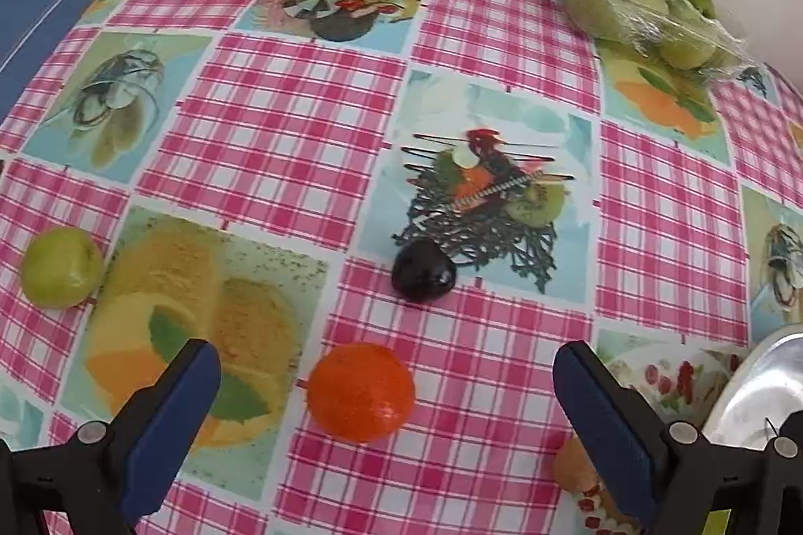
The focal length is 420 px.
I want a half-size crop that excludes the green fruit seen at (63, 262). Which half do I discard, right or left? left
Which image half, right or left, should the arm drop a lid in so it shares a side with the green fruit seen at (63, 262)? left
